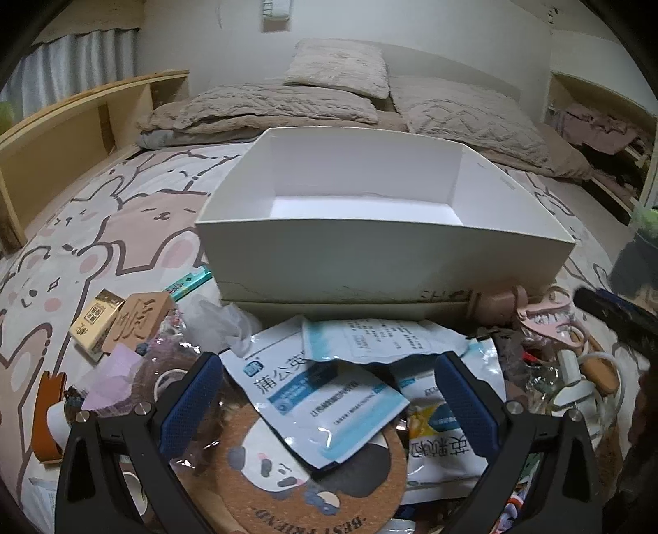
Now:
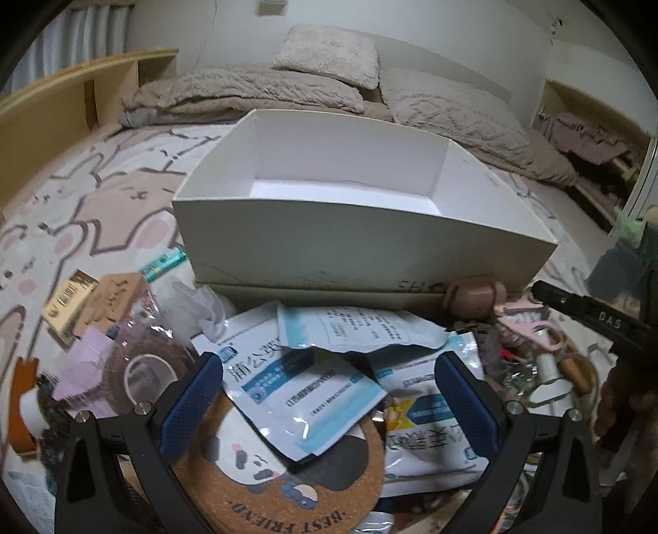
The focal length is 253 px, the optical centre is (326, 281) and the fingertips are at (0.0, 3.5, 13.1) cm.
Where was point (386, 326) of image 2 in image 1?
[408, 336]
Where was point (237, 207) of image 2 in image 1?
[258, 228]
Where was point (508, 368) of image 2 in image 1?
[530, 372]
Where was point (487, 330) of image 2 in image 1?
[509, 334]
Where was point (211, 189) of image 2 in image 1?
[232, 210]
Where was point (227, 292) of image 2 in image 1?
[253, 309]
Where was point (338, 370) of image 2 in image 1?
[361, 381]
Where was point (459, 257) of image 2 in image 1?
[478, 265]
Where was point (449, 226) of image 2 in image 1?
[466, 235]
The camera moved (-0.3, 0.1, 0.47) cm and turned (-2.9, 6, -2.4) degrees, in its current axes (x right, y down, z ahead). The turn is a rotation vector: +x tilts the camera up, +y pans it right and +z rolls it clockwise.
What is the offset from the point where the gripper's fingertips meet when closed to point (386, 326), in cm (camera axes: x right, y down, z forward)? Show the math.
Same point in image 1: (408, 336)
Lens distortion: small
Corrected for the turn = (408, 336) rotated by (2.9, -6, 2.4) degrees = (377, 324)
Shift in x = 377 − 386 = -9 px, too small to triangulate
Depth ≈ 14.3 cm
Right of the camera = (x − centre x) × depth / focal length = (386 − 326) × 14.3 / 253 = 3.4 cm
Down from the camera = (y − centre y) × depth / focal length = (326 − 281) × 14.3 / 253 = 2.5 cm
From the fingertips = (right, down, depth) − fingertips = (3.4, 2.5, 14.3) − (0.0, 3.5, 13.1) = (3.4, -1.0, 1.2) cm
If I closed now, would that point be between the fingertips? maybe
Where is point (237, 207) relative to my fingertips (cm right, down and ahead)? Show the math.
Same point in image 1: (258, 228)
Lens distortion: small
Corrected for the turn = (258, 228) rotated by (2.9, -6, 2.4) degrees = (230, 209)
Shift in x = 230 − 237 = -7 px, too small to triangulate
Depth ≈ 12.4 cm
Right of the camera ≈ -4.7 cm
Down from the camera ≈ -3.9 cm
From the fingertips = (right, down, depth) − fingertips = (-4.7, -3.9, 12.4) − (0.0, 3.5, 13.1) = (-4.7, -7.4, -0.7) cm
If I closed now, would that point be between the fingertips? no
